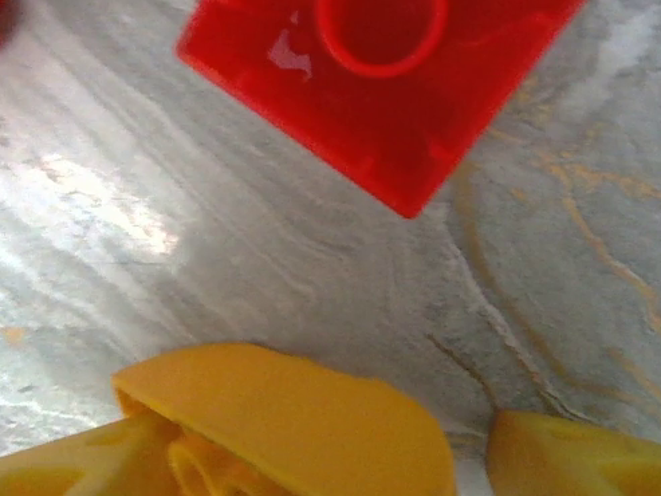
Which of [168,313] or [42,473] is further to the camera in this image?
[168,313]

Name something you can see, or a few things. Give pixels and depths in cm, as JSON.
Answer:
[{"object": "yellow-orange brick", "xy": [292, 412], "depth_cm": 8.1}, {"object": "glossy red brick", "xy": [393, 43], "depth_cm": 5.4}]

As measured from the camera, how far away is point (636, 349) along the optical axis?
84 mm

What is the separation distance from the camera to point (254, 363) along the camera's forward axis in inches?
3.49

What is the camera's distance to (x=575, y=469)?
68 millimetres

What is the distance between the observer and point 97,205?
8.8 cm

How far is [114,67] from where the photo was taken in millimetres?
80

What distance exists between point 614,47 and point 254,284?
0.065 meters

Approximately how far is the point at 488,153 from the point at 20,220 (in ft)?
0.259

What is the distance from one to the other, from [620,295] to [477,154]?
32 millimetres

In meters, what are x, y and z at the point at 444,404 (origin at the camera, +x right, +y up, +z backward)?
(0.020, -0.027, -0.092)

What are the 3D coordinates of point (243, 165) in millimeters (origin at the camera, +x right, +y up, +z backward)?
(-14, 13, -82)

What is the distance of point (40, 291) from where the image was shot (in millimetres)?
95

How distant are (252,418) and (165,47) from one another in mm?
57

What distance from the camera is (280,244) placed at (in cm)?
8.6

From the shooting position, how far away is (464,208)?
8.0cm
